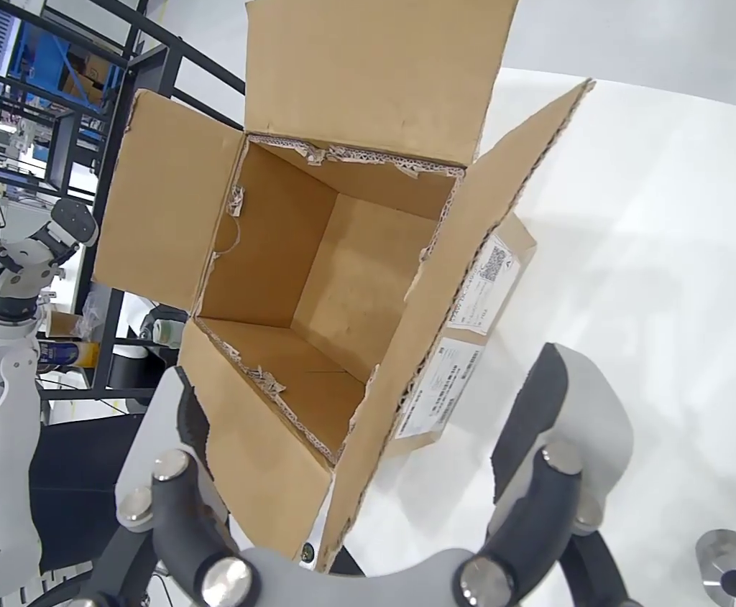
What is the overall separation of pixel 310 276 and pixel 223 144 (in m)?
0.21

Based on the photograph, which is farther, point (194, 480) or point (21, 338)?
point (21, 338)

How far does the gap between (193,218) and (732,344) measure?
0.53 meters

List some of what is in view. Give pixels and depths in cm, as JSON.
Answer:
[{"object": "round metal fitting", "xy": [734, 579], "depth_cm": 18.6}]

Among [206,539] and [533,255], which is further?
[533,255]

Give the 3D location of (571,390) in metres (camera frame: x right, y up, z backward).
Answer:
(0.047, -0.021, -0.079)

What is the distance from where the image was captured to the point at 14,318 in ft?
1.33

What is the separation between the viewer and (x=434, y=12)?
21.9 cm

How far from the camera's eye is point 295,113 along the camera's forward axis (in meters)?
0.33

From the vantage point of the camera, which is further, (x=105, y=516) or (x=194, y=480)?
(x=105, y=516)

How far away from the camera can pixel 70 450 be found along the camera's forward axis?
0.74 meters

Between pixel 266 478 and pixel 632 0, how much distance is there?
55.04 inches

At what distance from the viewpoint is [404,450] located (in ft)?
1.06

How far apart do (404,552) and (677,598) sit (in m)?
0.26

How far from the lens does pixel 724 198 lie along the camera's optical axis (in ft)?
0.81

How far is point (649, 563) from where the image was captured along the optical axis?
243 mm

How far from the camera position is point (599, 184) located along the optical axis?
30.8 centimetres

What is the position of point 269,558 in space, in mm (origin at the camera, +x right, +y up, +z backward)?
(-18, -47, -59)
